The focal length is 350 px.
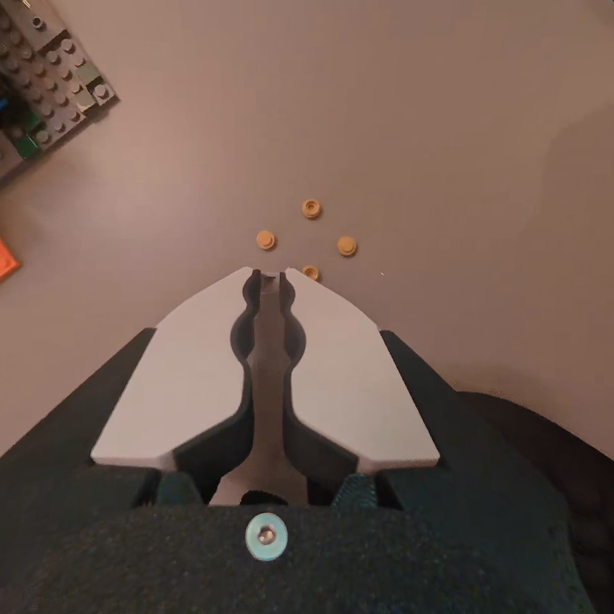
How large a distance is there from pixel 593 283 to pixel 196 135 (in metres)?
0.182

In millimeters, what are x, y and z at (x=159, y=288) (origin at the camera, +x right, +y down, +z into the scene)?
(-67, -9, 150)

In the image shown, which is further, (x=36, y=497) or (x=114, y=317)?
(x=114, y=317)

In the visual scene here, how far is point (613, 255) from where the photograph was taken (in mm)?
160

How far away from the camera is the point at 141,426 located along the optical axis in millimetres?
66

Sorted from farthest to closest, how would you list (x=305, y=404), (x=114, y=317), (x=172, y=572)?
(x=114, y=317), (x=305, y=404), (x=172, y=572)

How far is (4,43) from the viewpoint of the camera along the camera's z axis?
134mm

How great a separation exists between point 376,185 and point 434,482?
123mm

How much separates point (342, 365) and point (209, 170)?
0.362 feet

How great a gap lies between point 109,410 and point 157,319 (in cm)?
8.8

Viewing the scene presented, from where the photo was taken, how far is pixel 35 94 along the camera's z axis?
0.445ft

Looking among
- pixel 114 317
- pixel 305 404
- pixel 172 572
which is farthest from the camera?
pixel 114 317

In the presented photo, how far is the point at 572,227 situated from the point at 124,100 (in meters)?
0.202

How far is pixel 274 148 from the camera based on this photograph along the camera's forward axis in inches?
5.88

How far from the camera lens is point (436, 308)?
0.158m

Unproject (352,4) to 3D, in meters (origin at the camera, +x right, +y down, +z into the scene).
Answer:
(0.019, -0.130, 0.148)

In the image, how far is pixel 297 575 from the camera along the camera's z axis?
0.047m

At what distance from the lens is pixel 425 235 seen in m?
0.156

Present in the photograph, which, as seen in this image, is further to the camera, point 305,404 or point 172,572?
point 305,404

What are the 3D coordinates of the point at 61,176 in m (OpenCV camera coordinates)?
(-0.111, -0.059, 0.144)

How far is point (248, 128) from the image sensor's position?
0.148 m
